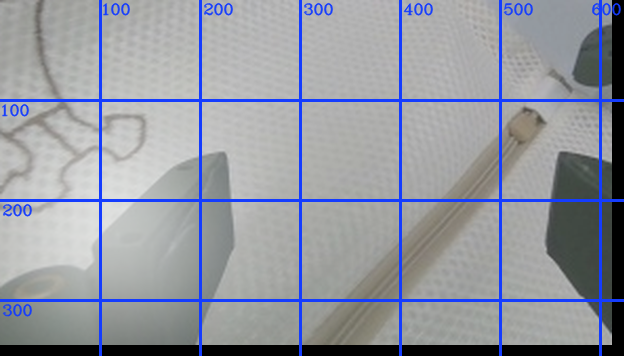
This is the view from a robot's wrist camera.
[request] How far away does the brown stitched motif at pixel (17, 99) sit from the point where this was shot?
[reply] 14.5 cm
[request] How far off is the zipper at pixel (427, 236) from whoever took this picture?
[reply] 17.0 cm
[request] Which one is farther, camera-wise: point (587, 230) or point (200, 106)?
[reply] point (200, 106)
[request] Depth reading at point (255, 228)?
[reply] 15.2 cm
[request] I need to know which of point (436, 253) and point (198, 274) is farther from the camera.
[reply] point (436, 253)
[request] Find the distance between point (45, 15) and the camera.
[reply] 15.3 cm
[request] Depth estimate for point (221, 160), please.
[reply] 9.8 cm
